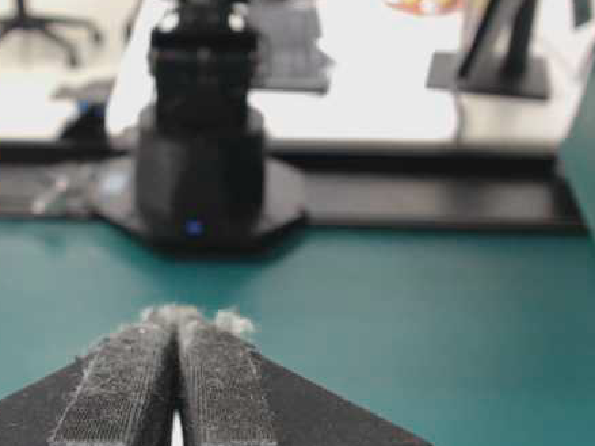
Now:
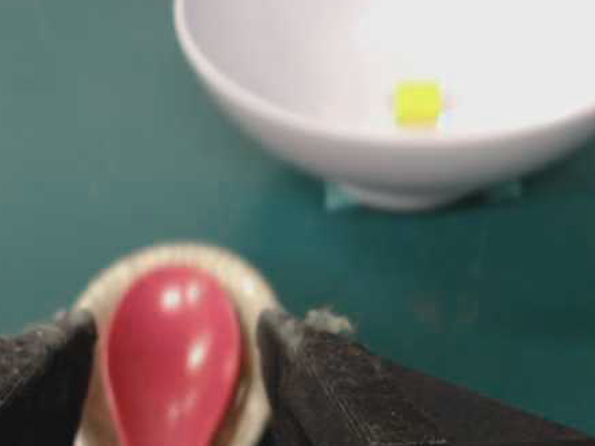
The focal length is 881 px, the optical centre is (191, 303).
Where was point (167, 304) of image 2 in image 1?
out of view
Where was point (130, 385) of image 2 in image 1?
out of view
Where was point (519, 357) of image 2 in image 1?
out of view
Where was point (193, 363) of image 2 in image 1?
out of view
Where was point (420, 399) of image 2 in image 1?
on the gripper
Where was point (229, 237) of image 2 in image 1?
out of view
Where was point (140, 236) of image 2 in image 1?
out of view
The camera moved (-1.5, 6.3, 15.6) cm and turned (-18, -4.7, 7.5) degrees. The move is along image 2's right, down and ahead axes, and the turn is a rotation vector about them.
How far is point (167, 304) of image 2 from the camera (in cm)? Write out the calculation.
In image 1: out of view, so can't triangulate
Estimated depth ≈ 25.9 cm
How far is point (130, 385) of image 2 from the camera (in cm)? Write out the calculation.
In image 1: out of view, so can't triangulate
Estimated depth ≈ 24.8 cm
